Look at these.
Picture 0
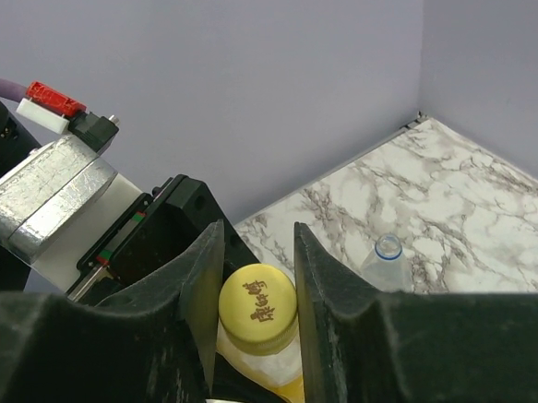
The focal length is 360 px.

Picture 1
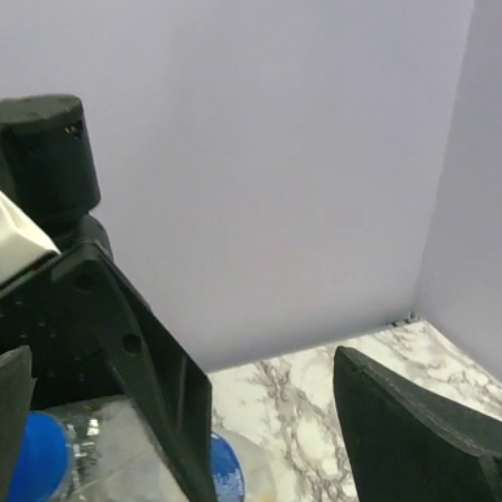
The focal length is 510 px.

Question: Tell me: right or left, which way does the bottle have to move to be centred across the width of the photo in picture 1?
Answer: Right

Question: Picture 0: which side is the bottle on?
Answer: Right

